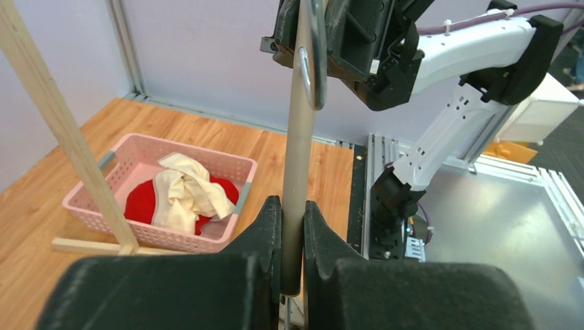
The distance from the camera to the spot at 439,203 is 726 millimetres.
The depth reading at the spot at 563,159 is 2215 millimetres.
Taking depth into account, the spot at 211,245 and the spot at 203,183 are 114 millimetres apart.
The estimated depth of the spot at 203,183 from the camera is 542 millimetres.
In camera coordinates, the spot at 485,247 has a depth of 650 millimetres.
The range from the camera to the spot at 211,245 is 499 millimetres.
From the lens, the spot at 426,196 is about 733 millimetres away.
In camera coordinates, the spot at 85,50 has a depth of 711 millimetres.
